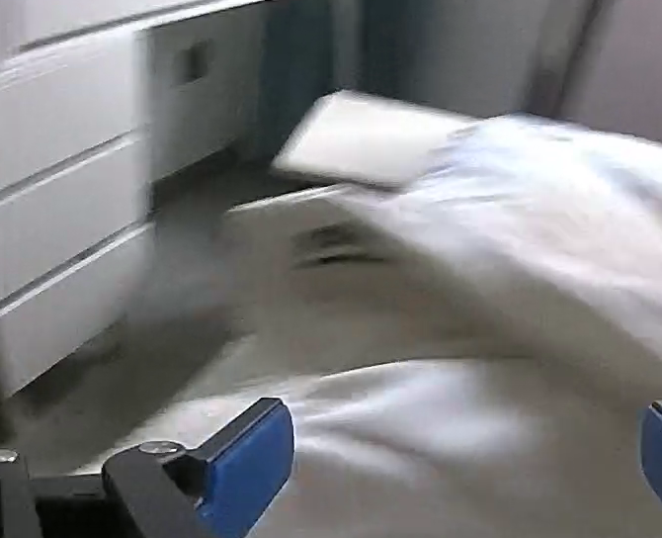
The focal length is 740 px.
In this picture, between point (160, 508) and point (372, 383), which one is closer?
point (160, 508)

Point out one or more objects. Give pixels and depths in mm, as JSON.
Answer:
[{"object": "white cloth", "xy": [621, 220], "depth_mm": 571}, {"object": "white dresser", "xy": [53, 180], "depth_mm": 1058}]

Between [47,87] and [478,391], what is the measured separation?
848 mm

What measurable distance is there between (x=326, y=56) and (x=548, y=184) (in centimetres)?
137.7

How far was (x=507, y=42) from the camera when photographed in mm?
1807

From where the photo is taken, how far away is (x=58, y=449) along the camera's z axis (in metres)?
1.17

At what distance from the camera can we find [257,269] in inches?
18.06

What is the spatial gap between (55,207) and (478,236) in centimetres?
83.0

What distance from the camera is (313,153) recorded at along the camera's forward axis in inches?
48.19

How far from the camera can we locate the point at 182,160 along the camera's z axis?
193.8 cm

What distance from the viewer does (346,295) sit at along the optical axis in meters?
0.43

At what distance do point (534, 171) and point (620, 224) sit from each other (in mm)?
100

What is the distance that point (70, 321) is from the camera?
1186mm

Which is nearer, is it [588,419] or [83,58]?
[588,419]

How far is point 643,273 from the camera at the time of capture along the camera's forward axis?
1.700 feet

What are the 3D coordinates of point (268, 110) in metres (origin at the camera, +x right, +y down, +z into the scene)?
(-0.184, -0.441, 2.048)

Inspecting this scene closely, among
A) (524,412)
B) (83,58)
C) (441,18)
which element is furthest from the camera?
(441,18)

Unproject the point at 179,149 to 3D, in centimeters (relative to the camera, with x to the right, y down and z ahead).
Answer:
(-40.5, -30.5, 190.3)
